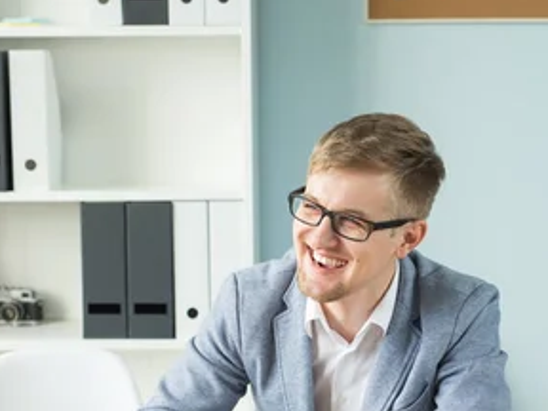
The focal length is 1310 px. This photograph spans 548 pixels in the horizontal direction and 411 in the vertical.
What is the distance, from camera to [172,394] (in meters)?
2.13

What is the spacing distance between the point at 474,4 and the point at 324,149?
1.29 m

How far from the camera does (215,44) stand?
3.16 meters

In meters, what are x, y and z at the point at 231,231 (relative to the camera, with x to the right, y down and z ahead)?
(-0.10, 0.06, 2.94)

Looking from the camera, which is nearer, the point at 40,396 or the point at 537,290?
the point at 40,396

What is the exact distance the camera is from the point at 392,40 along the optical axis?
321 centimetres

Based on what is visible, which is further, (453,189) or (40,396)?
(453,189)

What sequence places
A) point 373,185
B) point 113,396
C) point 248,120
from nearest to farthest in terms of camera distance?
point 373,185 < point 113,396 < point 248,120

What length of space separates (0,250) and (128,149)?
399 millimetres

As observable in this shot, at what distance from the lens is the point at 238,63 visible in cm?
318

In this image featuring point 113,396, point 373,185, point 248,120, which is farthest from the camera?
point 248,120

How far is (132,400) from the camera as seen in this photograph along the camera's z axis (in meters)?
2.39

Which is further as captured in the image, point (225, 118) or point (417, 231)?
point (225, 118)

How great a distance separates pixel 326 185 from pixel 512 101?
1.33m

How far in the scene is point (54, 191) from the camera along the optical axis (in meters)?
2.97

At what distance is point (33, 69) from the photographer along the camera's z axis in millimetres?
2930

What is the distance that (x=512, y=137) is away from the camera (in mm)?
3222

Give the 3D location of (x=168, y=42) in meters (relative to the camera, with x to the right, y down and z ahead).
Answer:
(-0.25, -0.39, 3.16)

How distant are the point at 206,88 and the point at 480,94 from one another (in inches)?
26.5

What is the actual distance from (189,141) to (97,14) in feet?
1.37

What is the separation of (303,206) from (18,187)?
1.15 m

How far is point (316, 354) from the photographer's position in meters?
2.12

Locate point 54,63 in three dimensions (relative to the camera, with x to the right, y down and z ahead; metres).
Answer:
(-0.53, -0.34, 3.18)
